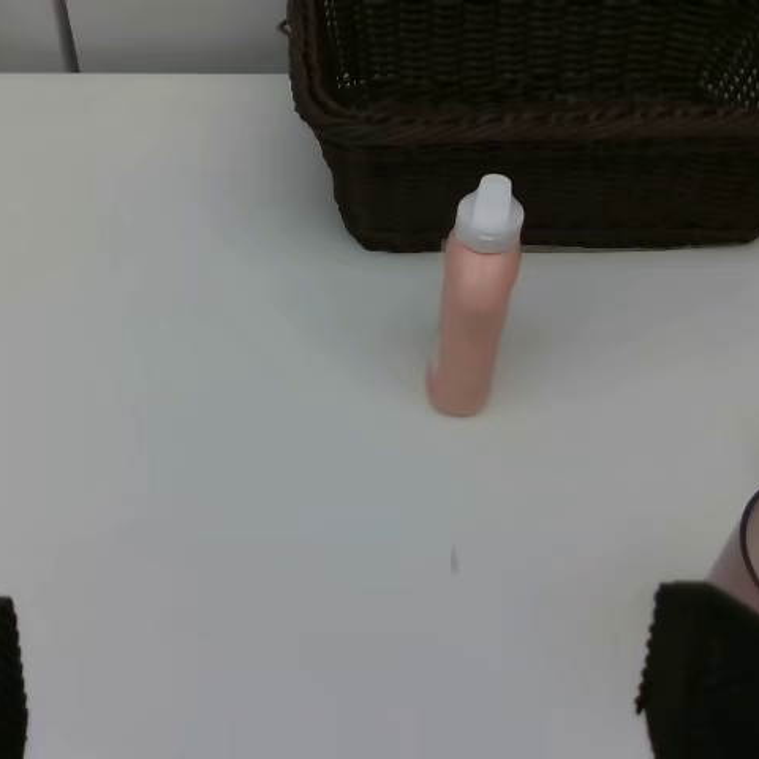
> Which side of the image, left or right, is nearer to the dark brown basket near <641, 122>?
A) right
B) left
A
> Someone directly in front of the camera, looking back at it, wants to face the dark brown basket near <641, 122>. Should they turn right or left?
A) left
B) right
A
